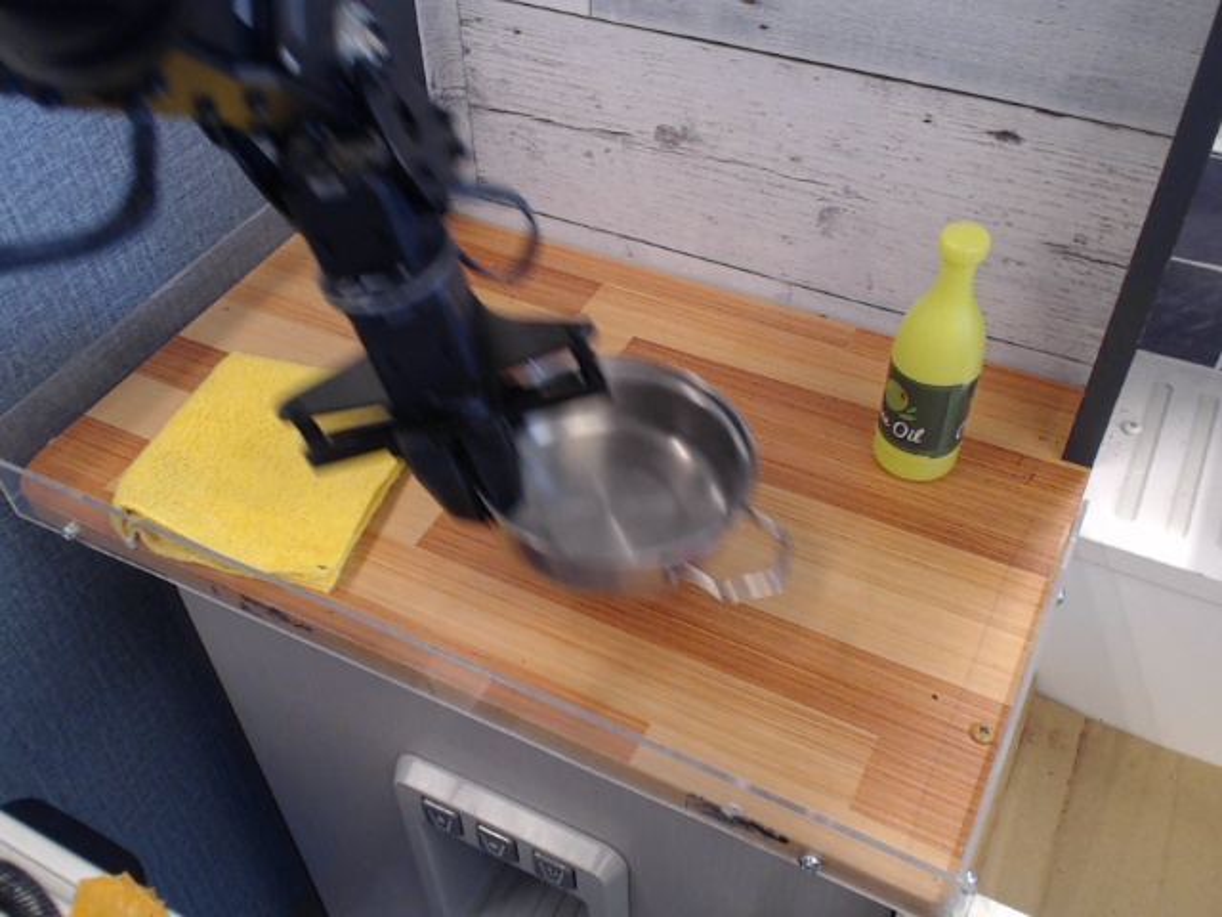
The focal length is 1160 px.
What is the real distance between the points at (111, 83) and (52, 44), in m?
0.038
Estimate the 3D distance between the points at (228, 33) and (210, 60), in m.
0.008
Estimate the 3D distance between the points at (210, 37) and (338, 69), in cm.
4.4
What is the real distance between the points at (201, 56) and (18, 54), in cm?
3.3
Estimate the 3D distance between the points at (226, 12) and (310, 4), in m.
0.028
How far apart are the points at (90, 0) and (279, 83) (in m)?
0.058
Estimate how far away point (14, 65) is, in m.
0.204
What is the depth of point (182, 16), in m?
0.202
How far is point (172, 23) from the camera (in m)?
0.201
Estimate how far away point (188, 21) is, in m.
0.218
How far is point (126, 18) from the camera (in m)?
0.197
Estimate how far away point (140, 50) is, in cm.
20.2
